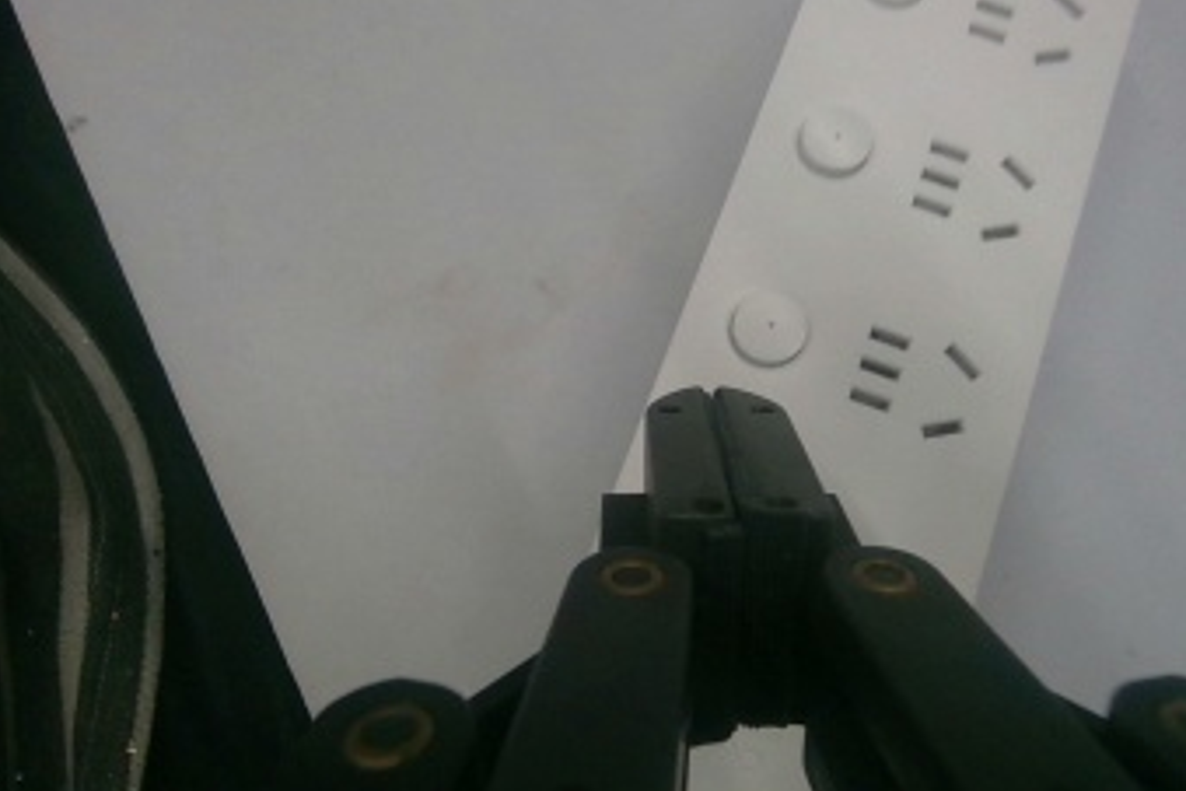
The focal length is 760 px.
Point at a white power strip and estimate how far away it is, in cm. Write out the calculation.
Location: (876, 292)
Edges: (729, 198), (1059, 290)
Span in the image = √((1059 − 729)² + (290 − 198)²) = 343 px
Actual span ≈ 6.7 cm
Depth = focal length × actual span / span in the image = 760 × 6.7 / 343 = 14.8 cm
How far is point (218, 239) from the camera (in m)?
0.182
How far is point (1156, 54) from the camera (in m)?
0.196
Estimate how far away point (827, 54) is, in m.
0.159
